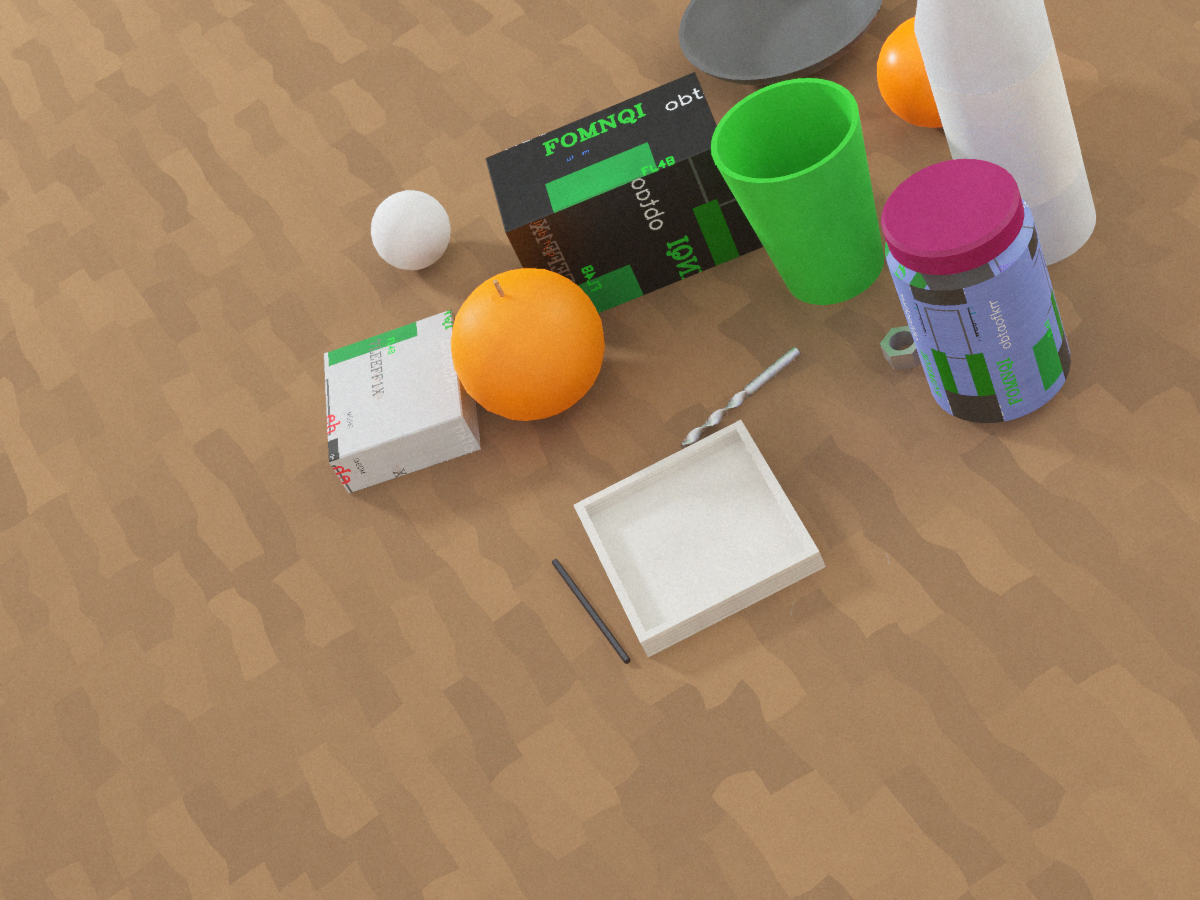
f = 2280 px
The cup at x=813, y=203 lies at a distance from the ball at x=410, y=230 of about 26.1 cm.
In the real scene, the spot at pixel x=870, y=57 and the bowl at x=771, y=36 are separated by 6.7 cm, point to point.
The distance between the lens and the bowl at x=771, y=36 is 132.2 cm.
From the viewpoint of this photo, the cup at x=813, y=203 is 110.4 cm away.
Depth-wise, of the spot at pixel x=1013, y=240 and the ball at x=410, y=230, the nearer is the spot at pixel x=1013, y=240.
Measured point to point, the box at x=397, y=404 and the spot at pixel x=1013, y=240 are 34.6 cm apart.
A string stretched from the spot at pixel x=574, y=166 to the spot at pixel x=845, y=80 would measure 18.7 cm.
